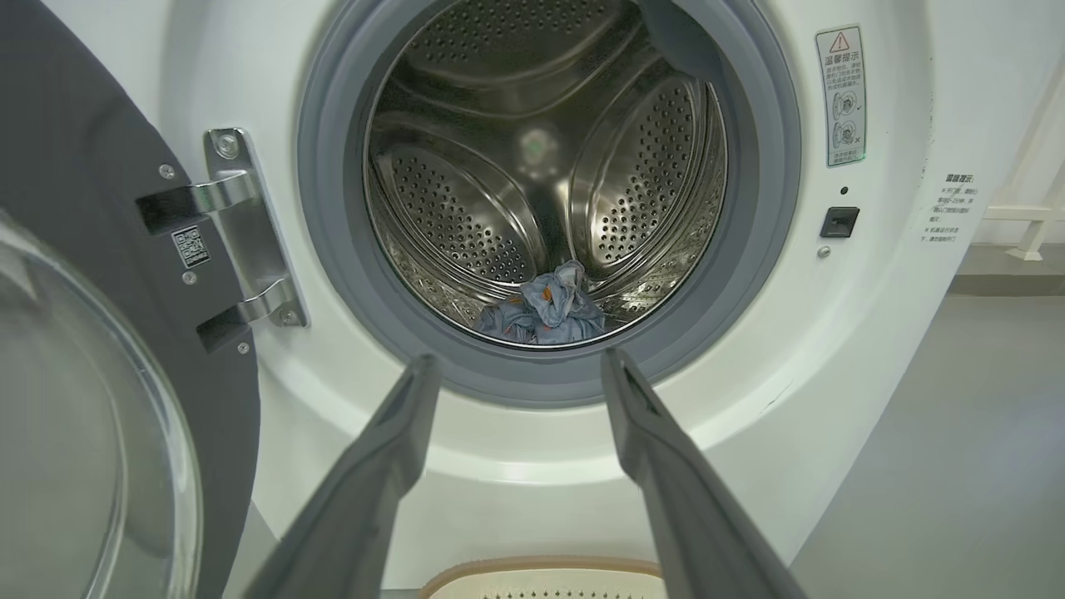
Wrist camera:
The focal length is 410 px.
Q1. Is it the steel drum @ (x=540, y=165) or the warning label @ (x=842, y=96) that's farther from the camera?
A1. the steel drum

Q2. Before I go further, how long is the warning label @ (x=842, y=96)? [mm]
A2. 83 mm

Q3. Which one is less deep in the scene, the washing machine door @ (x=74, y=165) or the QR sticker @ (x=190, y=247)?
A3. the washing machine door

